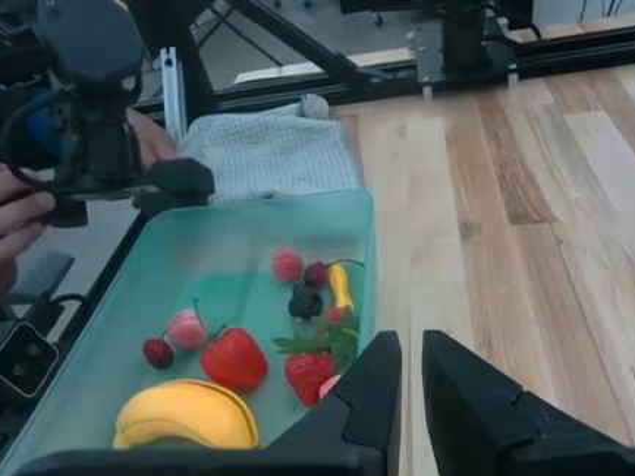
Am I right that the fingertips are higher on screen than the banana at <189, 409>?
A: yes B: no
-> A: yes
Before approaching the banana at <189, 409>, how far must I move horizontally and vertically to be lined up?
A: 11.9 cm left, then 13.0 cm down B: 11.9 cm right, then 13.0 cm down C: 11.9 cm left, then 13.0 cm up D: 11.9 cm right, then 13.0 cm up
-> A: 11.9 cm left, then 13.0 cm down
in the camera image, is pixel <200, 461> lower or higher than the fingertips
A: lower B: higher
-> A: lower
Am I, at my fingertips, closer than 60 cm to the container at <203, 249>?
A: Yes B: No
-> A: Yes
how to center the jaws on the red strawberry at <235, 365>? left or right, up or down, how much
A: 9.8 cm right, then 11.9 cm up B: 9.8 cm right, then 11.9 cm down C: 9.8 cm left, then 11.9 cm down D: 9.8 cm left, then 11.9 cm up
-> C: 9.8 cm left, then 11.9 cm down
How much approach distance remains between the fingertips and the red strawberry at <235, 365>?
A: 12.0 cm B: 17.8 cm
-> B: 17.8 cm
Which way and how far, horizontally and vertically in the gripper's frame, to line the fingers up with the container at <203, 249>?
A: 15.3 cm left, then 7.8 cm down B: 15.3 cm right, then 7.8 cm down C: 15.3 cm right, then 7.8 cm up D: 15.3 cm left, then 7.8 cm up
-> A: 15.3 cm left, then 7.8 cm down
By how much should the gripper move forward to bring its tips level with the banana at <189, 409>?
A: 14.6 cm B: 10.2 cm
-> A: 14.6 cm
